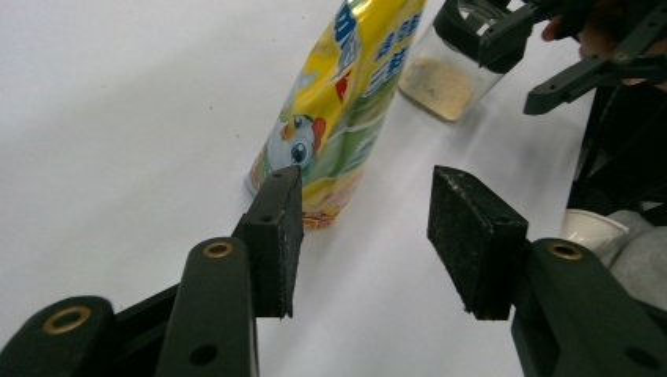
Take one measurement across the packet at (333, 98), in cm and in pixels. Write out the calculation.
Physical size ~ 4.7 cm
Edges: (296, 79), (381, 123)
Size in the image = sqrt((381 - 296)**2 + (123 - 79)**2) = 96 px
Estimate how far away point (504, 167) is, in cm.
32.1
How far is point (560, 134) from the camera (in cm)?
38.0
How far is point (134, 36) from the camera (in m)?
0.250
